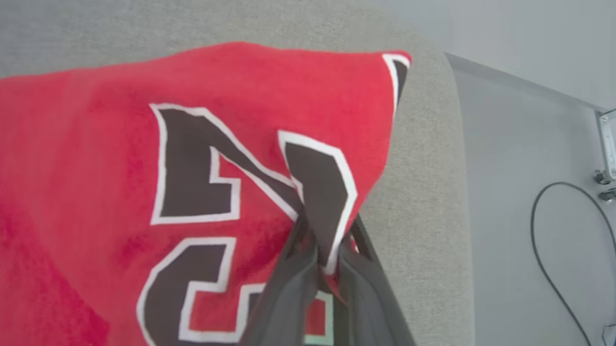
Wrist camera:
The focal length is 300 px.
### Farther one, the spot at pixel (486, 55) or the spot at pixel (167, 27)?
the spot at pixel (486, 55)

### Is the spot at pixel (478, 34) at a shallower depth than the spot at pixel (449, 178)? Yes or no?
no

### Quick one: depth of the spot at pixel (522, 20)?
The depth is 25.2 inches.

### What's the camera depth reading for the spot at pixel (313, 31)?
About 11.1 inches from the camera.

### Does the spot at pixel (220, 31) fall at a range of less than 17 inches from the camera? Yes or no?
yes

